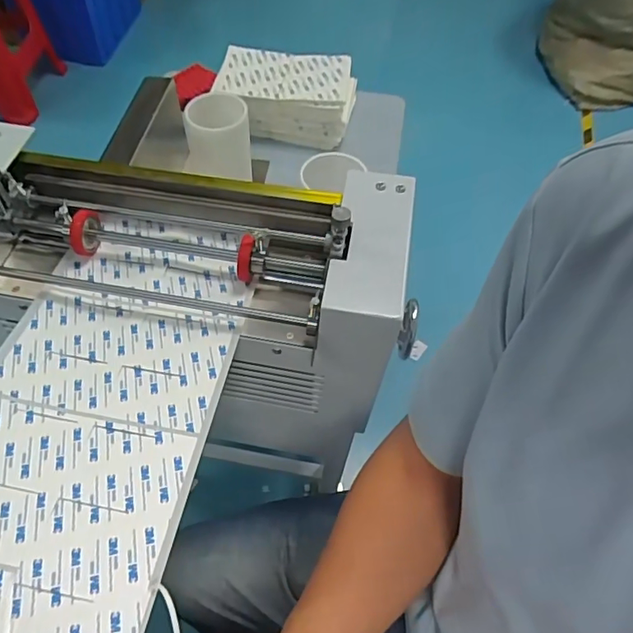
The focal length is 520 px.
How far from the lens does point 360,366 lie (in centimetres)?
53.1

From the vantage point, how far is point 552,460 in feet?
0.844

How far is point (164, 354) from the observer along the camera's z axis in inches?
19.48

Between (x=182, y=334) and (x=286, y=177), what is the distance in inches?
20.51

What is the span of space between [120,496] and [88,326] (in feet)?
0.621

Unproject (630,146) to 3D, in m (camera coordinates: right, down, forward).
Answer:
(0.138, -0.074, 0.247)

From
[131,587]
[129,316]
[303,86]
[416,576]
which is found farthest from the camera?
[303,86]

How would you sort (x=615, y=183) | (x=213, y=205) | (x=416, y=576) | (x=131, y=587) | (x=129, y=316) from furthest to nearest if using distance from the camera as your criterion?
(x=213, y=205)
(x=129, y=316)
(x=416, y=576)
(x=131, y=587)
(x=615, y=183)

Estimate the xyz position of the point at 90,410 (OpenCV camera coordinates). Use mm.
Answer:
(-203, 85, 449)

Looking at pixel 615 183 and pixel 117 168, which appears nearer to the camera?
pixel 615 183

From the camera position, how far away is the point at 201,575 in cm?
59.0

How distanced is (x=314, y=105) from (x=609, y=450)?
82.1 cm

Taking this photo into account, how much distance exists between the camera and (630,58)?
2.052 meters

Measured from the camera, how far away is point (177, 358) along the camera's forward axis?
0.493 m

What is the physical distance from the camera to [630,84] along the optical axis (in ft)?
6.821

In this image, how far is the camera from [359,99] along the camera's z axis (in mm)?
1012

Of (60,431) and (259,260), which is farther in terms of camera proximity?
(259,260)

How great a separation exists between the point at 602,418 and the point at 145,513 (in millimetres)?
321

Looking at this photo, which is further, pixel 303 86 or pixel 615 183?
pixel 303 86

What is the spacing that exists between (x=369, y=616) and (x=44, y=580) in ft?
0.795

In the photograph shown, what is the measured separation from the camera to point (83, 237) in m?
0.555

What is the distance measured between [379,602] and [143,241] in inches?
16.16

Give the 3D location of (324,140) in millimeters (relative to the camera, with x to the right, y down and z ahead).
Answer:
(10, -316, 971)
